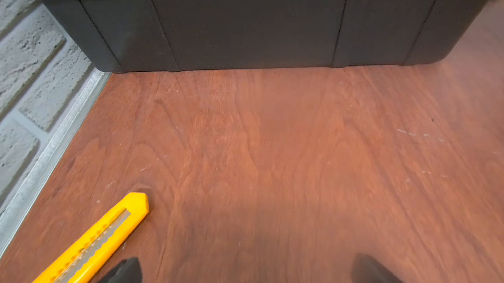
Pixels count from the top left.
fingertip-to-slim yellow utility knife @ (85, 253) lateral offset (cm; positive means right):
-11.2
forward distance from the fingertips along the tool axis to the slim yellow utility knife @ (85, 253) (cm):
4.4
